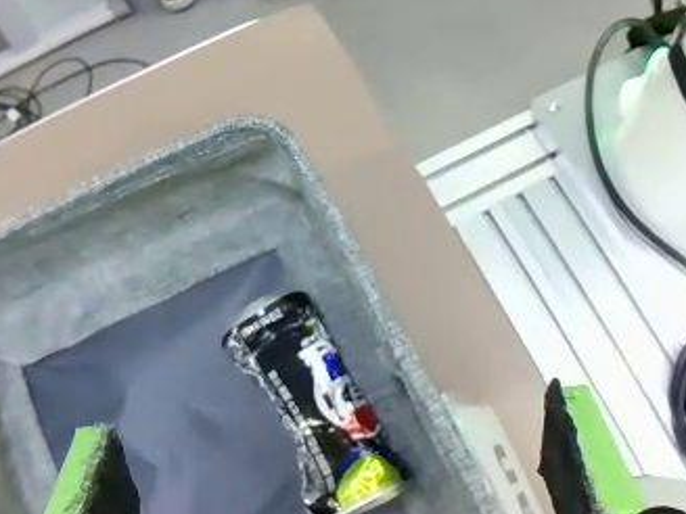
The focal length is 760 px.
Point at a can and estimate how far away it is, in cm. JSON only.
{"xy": [281, 343], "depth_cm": 35.5}
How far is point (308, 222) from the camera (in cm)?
40.9
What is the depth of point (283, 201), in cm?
41.4
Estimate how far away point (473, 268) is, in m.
0.41
